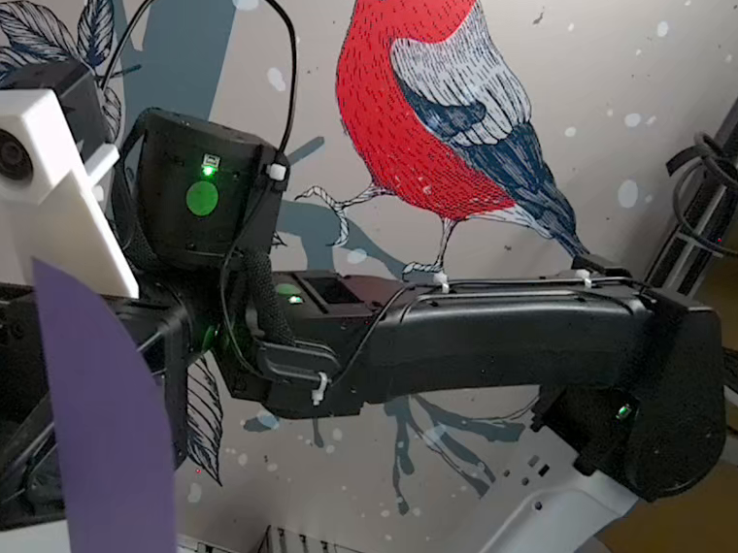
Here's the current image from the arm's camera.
[request] how far away is the spot at (396, 499) from the camera in this shot
[metres] Digits only.
[reply] 0.854
[request] How much is the distance from the spot at (127, 21) to the spot at (396, 499)? [metres] Digits only.
[reply] 0.615
[request] Looking at this photo, what's the depth of the spot at (160, 277)? [metres] Digits only.
[reply] 0.310
[request] How far does the spot at (127, 21) lie from the point of view of this shot? [metres] Digits only.
[reply] 0.630
